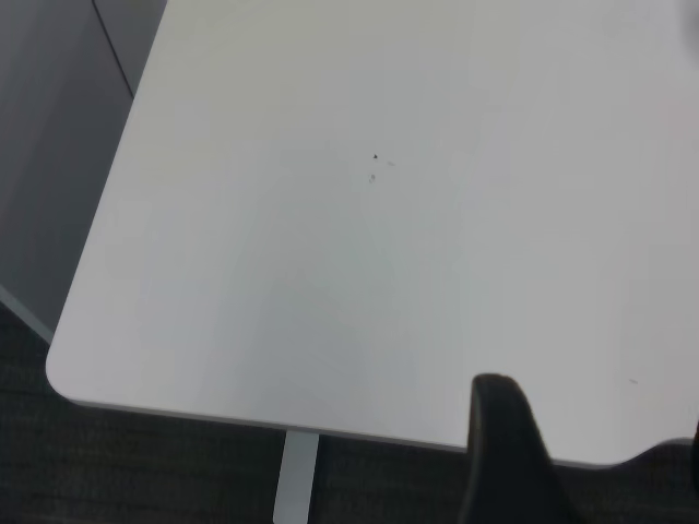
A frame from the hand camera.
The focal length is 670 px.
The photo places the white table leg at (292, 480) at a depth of 1351 mm.
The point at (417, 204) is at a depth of 553 mm.
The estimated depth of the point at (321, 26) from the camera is 639 mm.
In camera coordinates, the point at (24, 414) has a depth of 1435 mm.
